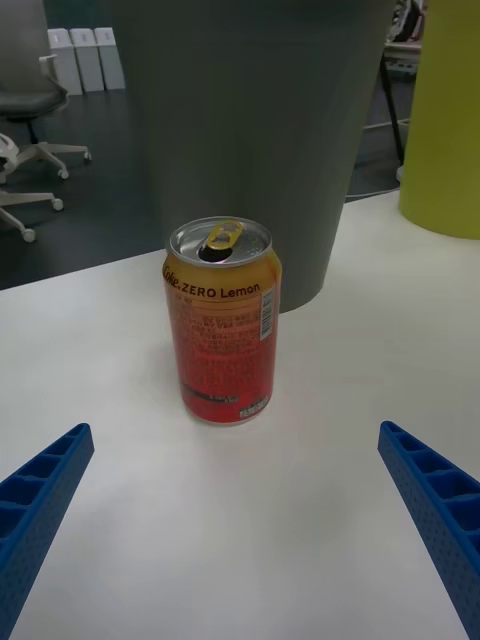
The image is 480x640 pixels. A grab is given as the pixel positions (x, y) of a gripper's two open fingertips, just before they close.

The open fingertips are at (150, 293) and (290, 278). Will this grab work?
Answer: Yes

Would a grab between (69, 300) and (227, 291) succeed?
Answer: No

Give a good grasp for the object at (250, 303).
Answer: [[145, 290], [298, 283]]

